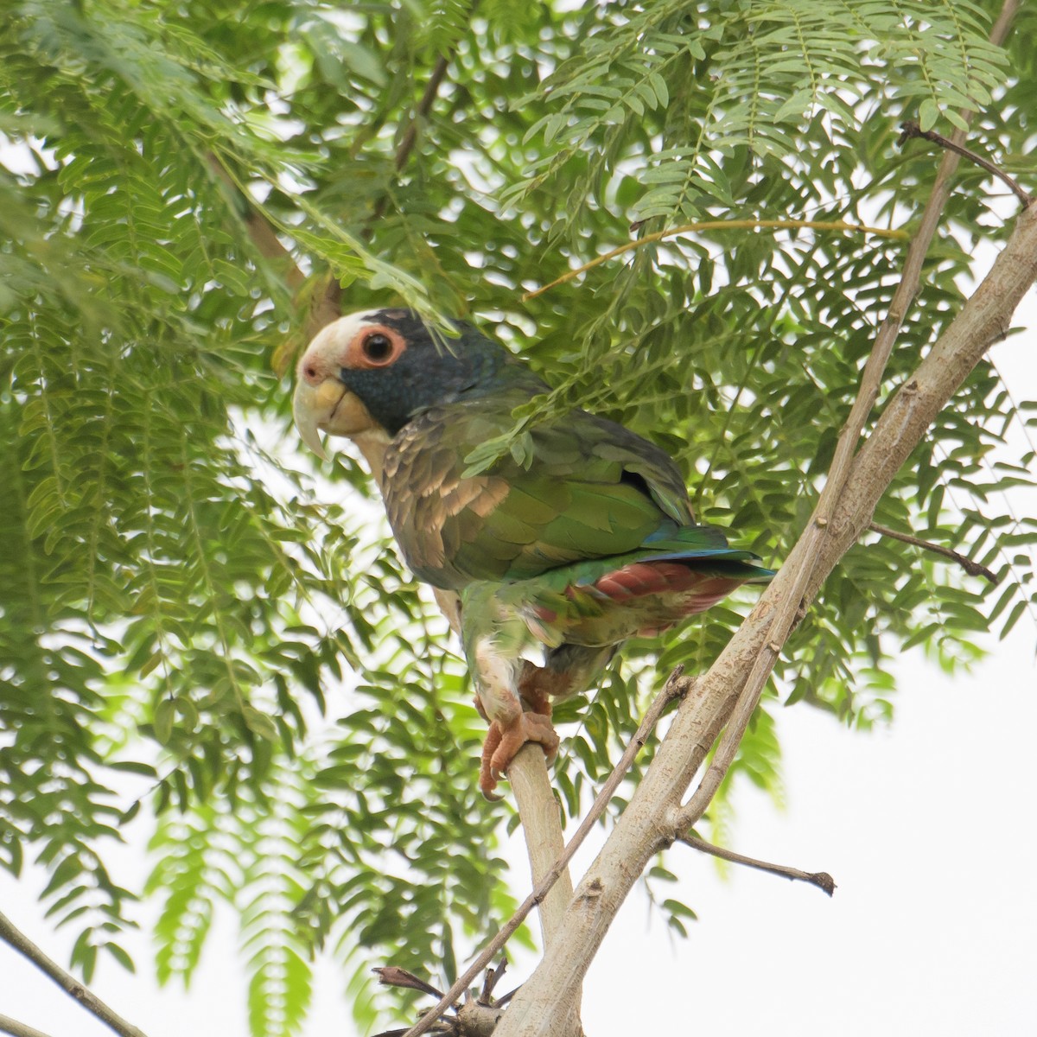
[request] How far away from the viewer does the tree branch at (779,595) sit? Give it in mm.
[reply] 690 mm
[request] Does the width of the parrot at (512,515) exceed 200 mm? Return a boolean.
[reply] false
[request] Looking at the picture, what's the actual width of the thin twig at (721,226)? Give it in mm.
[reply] 4 mm
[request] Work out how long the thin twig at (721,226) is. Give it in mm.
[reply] 148 mm
